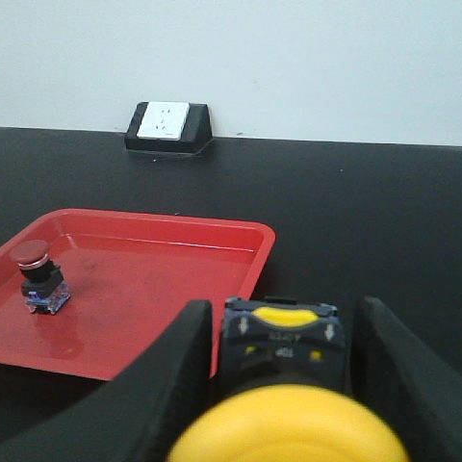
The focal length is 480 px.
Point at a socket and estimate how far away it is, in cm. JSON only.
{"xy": [168, 124], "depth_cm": 91.4}
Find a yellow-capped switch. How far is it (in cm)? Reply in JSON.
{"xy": [281, 339], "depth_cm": 9.5}
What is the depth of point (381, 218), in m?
0.665
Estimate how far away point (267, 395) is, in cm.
7.5
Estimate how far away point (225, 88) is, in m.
0.917
